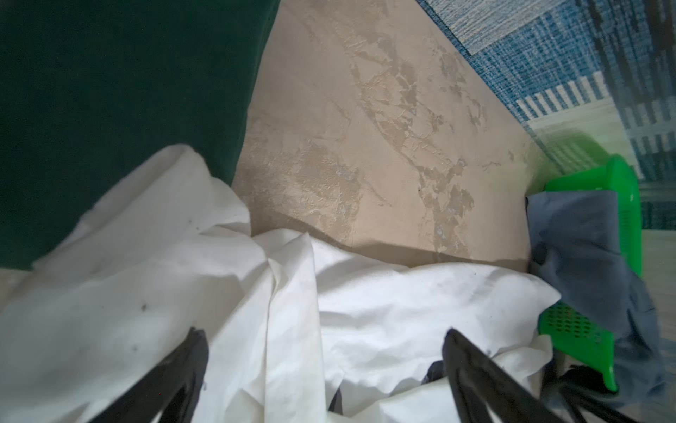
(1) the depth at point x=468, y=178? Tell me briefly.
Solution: About 13.6 inches from the camera.
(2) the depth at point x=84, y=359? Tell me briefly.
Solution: About 3.8 inches from the camera.
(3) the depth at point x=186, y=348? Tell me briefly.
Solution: About 3.2 inches from the camera.
